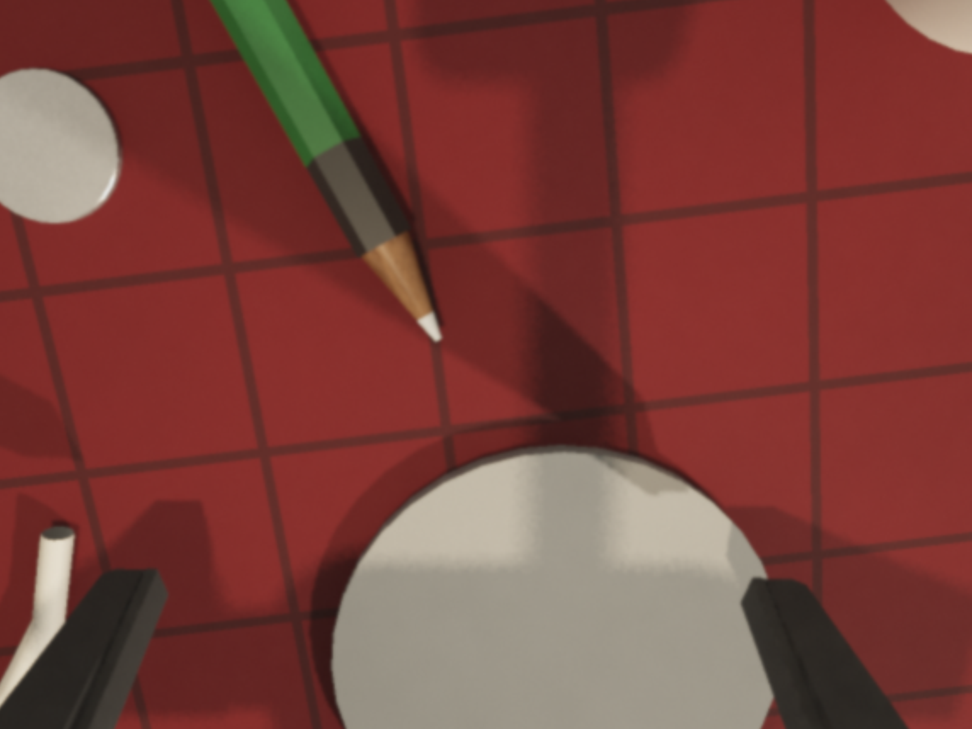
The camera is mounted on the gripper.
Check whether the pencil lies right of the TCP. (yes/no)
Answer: No
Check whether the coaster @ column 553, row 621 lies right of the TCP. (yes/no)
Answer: Yes
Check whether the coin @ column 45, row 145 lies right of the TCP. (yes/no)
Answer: No
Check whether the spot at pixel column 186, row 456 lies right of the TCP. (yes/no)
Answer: No
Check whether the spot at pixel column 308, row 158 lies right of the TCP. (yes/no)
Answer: No
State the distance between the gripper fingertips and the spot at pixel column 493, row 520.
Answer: 0.016 metres
